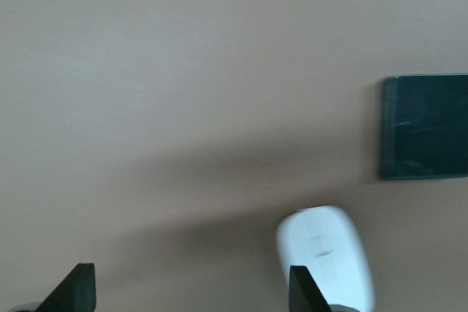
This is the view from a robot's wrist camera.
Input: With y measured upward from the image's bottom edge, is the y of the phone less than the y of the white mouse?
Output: no
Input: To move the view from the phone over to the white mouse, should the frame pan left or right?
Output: left
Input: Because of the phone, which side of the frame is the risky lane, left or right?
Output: right
